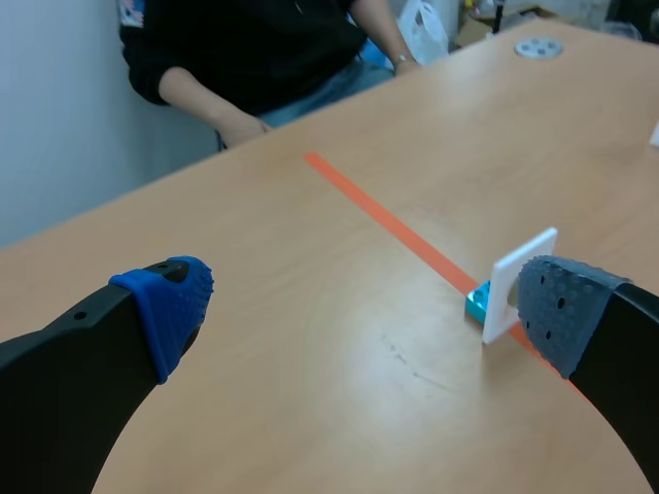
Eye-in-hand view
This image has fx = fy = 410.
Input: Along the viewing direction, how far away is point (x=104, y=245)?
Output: approx. 0.467 meters
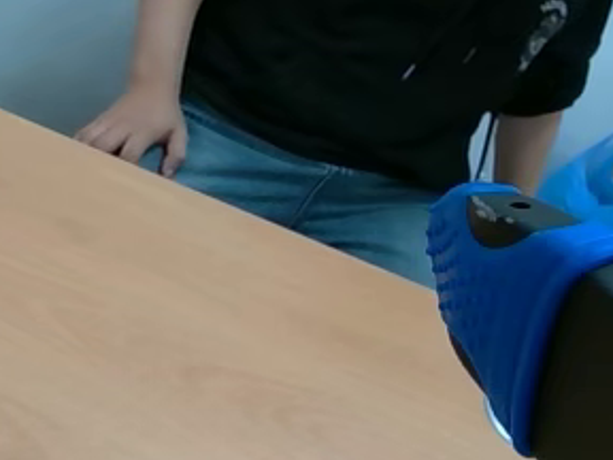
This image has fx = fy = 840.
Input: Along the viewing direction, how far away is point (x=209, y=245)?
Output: approx. 0.650 meters
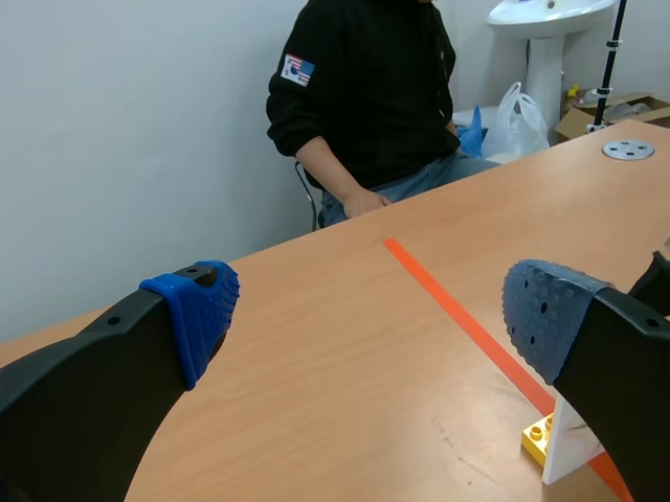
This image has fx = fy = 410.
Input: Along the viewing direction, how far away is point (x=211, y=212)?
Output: approx. 1.011 meters
